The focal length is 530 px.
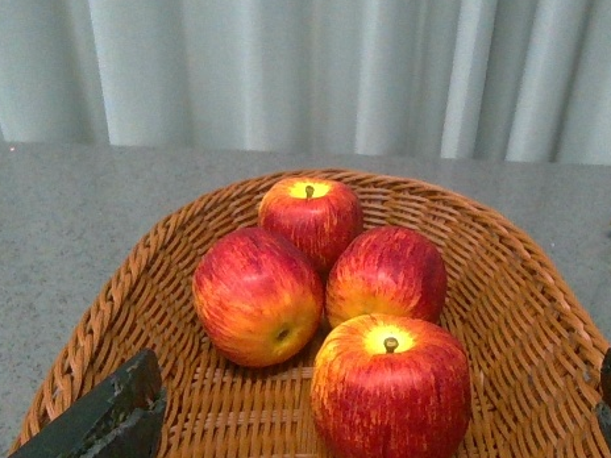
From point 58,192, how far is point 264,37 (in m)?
0.264

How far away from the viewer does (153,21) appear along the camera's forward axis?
0.579m

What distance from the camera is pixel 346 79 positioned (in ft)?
1.993

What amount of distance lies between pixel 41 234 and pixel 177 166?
176 mm

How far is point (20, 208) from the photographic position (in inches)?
19.05

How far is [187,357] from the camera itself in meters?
0.292

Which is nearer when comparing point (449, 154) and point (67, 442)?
point (67, 442)

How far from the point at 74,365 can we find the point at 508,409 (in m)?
0.203

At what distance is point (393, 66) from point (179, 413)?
0.452 meters

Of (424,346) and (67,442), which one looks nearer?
(67,442)

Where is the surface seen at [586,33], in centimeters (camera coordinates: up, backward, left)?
(21.7, -57.4, -31.2)

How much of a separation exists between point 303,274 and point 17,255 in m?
0.259

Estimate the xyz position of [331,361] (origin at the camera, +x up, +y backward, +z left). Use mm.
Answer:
(-55, -215, -11)

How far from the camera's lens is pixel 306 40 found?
0.598 m

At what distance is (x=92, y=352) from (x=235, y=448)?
0.263ft

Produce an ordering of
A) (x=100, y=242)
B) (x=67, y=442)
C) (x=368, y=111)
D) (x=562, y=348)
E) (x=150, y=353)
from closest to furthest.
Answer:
1. (x=67, y=442)
2. (x=150, y=353)
3. (x=562, y=348)
4. (x=100, y=242)
5. (x=368, y=111)

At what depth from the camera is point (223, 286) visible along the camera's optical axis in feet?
0.864

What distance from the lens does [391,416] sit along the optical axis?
7.68 inches

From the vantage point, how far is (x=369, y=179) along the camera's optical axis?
0.388 metres

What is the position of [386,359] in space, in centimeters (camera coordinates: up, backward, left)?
(-5.1, -20.4, -3.2)

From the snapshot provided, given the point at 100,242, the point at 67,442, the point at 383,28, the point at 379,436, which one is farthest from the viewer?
the point at 383,28

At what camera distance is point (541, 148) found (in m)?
0.618

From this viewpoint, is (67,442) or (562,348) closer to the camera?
(67,442)
